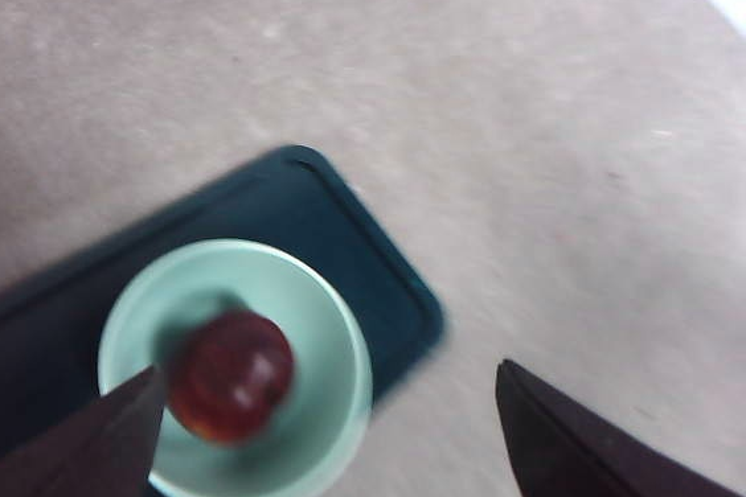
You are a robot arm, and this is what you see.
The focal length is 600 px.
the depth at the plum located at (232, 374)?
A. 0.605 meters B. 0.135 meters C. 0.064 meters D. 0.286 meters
D.
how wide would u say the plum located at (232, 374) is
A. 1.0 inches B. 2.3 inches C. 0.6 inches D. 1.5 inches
B.
